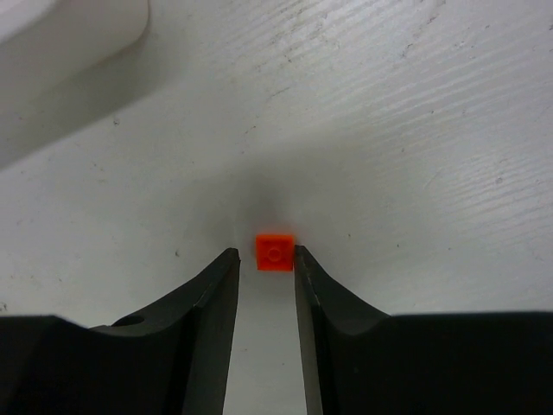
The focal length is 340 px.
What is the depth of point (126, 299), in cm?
17.2
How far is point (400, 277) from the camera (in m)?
0.151
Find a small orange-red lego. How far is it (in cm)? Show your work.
Position in the image: (273, 248)
Endpoints: (275, 235), (275, 270)
Size in the image = 270 - 235 = 35 px
Physical size ≈ 1.6 cm
Depth = focal length × physical size / size in the image = 340 × 1.6 / 35 = 15.5 cm
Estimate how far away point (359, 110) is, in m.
0.131
